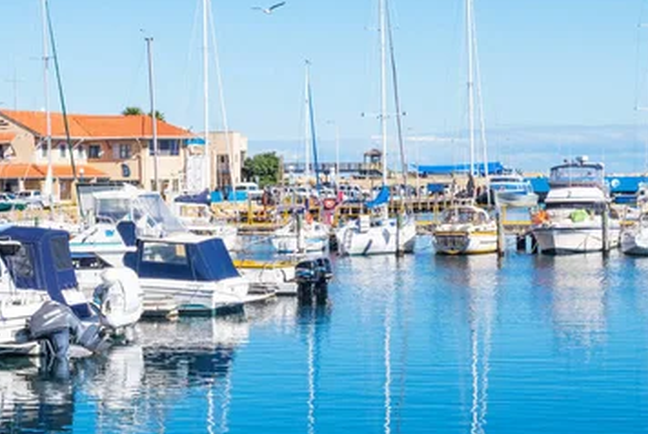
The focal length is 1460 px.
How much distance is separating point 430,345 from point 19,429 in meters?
15.2

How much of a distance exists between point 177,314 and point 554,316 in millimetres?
11771

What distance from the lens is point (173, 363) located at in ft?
117

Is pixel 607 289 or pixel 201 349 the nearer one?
pixel 201 349

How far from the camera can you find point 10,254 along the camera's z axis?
3633cm

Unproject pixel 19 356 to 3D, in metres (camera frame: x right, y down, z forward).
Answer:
(-7.21, 3.29, 34.33)

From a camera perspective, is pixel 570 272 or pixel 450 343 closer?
pixel 450 343

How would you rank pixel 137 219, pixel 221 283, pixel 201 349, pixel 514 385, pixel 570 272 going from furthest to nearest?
pixel 570 272 > pixel 137 219 > pixel 221 283 > pixel 201 349 > pixel 514 385

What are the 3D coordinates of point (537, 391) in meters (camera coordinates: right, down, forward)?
(4.53, 3.68, 30.93)

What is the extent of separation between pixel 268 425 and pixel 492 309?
22.4 metres

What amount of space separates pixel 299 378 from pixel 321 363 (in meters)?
2.41

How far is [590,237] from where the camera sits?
7305 cm

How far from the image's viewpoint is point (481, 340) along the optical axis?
4006 centimetres

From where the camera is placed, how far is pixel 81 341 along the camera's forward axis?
34.8m

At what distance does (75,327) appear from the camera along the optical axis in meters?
34.5

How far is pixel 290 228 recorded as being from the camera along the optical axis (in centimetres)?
7542

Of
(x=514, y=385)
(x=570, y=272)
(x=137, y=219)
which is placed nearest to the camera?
(x=514, y=385)

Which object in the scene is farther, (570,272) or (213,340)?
(570,272)

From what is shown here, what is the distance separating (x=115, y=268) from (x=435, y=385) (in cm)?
1163

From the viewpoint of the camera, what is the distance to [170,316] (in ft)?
145

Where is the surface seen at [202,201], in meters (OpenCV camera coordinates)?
(-6.40, -0.82, 77.11)

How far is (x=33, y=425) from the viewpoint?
26.9 meters

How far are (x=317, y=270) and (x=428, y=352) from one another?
14.3 m
